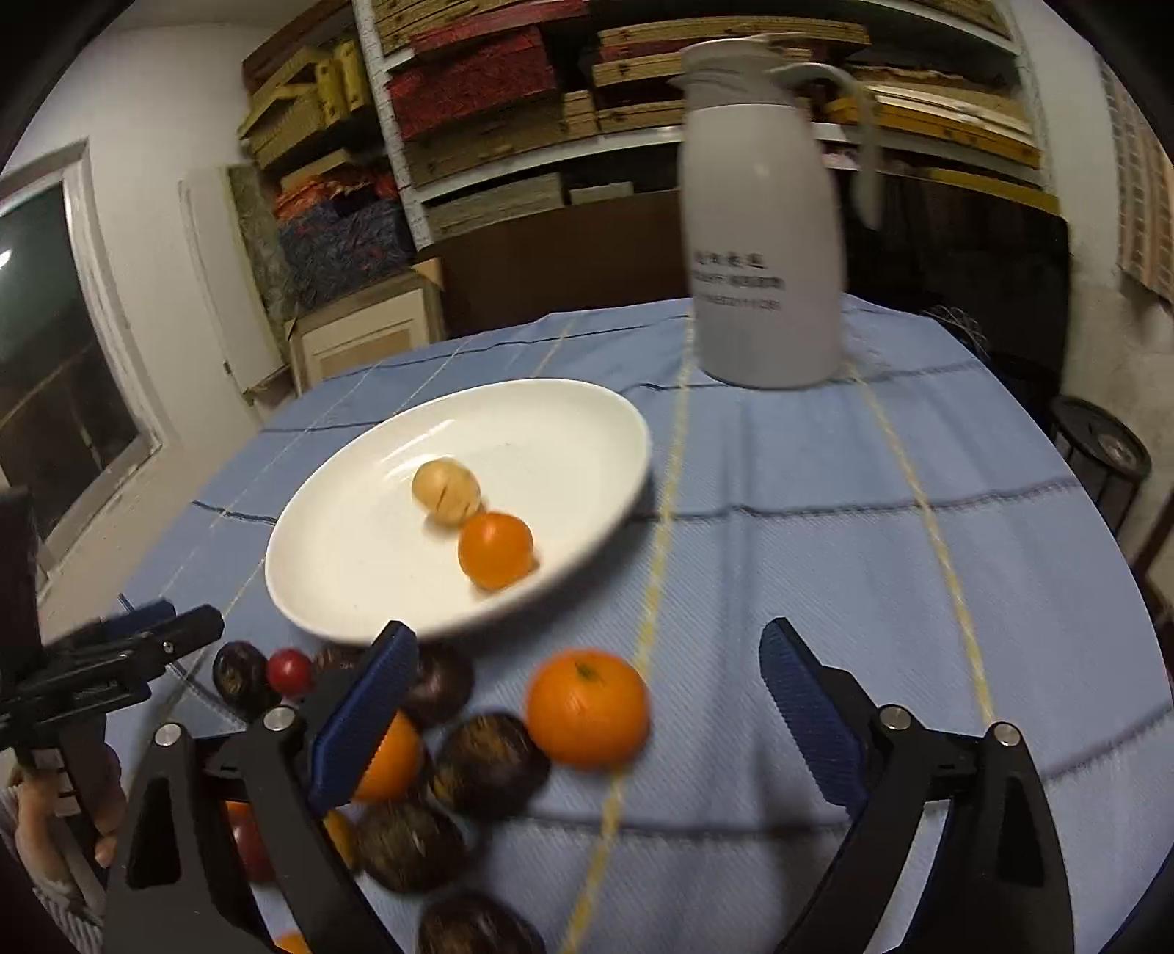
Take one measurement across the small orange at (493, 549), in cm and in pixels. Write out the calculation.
Physical span ≈ 3.8 cm
Edges: (460, 566), (530, 531)
Span in pixels = √((530 - 460)² + (566 - 531)²) = 78 px
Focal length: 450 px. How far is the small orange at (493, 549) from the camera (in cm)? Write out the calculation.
Depth = focal length · physical span / span in pixels = 450 · 3.8 / 78 = 21.9 cm
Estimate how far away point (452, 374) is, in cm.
51.8
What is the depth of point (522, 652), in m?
0.20
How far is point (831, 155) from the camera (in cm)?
75.7
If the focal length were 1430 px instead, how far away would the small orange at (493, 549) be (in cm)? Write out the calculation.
Depth = focal length · physical span / span in pixels = 1430 · 3.8 / 78 = 69.7 cm
